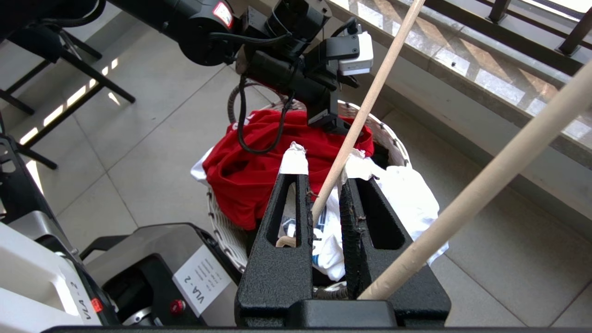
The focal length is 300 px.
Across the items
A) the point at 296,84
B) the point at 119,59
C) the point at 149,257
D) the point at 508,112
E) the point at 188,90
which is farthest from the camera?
the point at 119,59

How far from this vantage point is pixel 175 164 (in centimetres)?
105.2

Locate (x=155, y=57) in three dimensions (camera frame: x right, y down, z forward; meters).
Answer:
(-0.607, -0.463, 1.289)

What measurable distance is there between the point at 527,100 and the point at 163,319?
81.1 centimetres

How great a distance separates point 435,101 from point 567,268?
0.47 m

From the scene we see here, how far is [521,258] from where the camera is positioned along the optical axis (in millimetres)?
686

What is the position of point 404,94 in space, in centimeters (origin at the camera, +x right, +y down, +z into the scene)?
(29.6, -19.6, 82.4)

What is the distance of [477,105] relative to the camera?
0.62m

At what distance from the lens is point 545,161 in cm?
59.2

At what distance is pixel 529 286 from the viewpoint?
26.08 inches

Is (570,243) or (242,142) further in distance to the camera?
(570,243)

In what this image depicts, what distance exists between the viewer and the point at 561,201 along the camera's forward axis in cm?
64.1

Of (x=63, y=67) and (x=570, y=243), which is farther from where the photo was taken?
(x=63, y=67)

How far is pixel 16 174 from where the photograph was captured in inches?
23.48

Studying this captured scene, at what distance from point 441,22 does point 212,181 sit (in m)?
0.58

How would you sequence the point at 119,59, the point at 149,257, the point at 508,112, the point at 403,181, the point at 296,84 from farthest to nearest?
the point at 119,59, the point at 149,257, the point at 508,112, the point at 403,181, the point at 296,84

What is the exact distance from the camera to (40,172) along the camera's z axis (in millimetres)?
1225

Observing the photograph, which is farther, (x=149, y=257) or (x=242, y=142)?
(x=149, y=257)

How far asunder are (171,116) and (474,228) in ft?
3.46

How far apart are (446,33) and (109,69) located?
1.37 m

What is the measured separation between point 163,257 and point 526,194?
85.0cm

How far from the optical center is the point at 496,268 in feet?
2.28

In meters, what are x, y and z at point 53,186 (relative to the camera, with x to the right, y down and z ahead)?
(-0.960, 0.084, 1.177)
